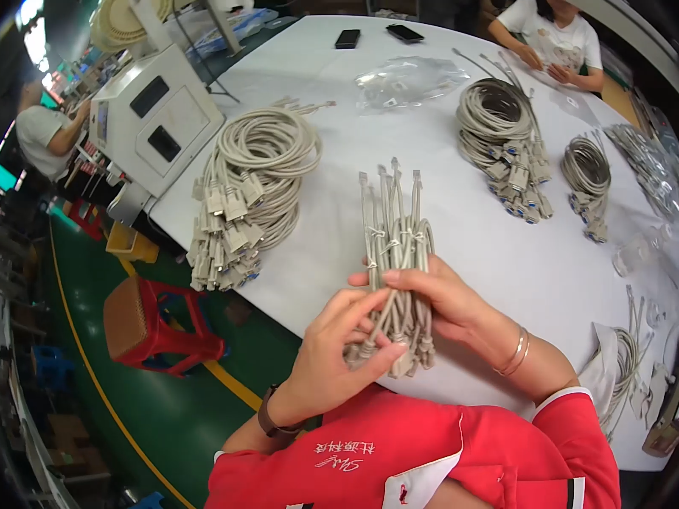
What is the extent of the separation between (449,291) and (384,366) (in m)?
0.091

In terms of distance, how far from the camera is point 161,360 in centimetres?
97.8

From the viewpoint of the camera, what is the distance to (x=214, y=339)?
1.059 m

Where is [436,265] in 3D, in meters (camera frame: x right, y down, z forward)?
(0.100, 0.011, 0.257)

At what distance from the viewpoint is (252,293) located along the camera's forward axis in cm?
44.5

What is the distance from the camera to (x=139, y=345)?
2.364ft

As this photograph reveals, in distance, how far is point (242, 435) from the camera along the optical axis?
0.254 meters

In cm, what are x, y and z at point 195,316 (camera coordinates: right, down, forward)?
(-63.9, 27.4, 101.2)

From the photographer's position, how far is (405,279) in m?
0.234

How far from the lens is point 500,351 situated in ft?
0.770

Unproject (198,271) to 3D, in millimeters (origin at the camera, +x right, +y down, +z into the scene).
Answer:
(-242, 29, 404)

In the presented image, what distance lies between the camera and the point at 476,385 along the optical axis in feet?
1.078

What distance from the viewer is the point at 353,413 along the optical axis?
239 mm
